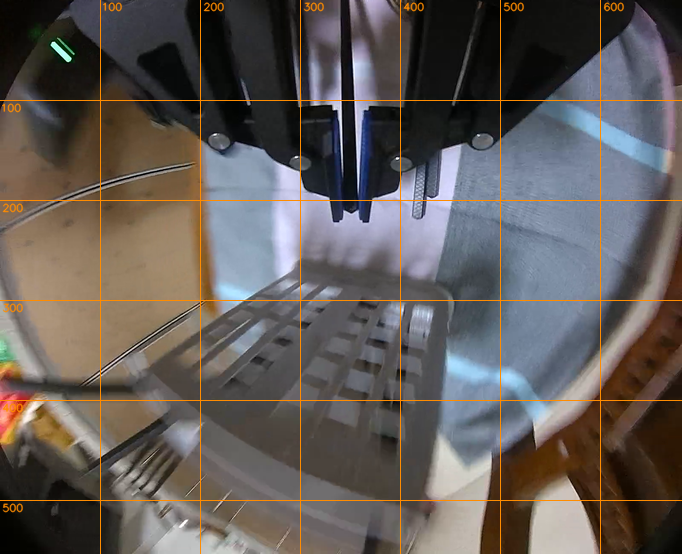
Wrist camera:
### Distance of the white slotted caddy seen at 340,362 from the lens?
approx. 4.9 inches

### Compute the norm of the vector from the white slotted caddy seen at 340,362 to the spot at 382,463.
approx. 2.3 inches

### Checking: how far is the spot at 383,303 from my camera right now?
approx. 6.8 inches

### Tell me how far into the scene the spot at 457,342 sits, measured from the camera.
approx. 7.3 inches

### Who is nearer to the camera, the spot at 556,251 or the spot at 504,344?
the spot at 556,251

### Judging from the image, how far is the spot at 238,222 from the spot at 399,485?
approx. 8.7 inches

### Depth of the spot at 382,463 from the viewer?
approx. 3.0 inches

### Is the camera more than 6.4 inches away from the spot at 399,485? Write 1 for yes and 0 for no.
0

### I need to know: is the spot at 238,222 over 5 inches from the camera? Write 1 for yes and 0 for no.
1

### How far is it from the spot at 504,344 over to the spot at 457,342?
approx. 1.5 inches

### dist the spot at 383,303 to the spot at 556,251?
approx. 4.9 inches

